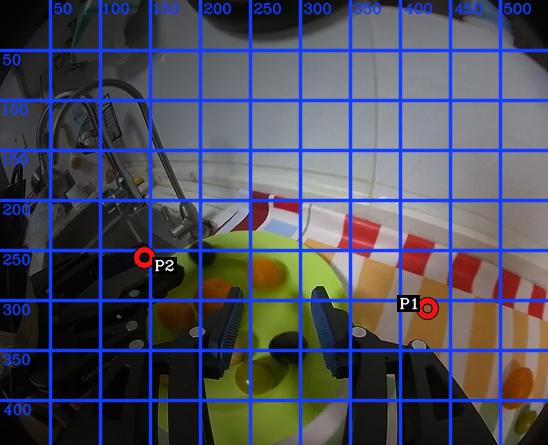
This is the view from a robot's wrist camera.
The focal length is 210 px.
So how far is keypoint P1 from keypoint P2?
269 mm.

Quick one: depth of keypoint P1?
155 mm.

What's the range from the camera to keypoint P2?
164 mm.

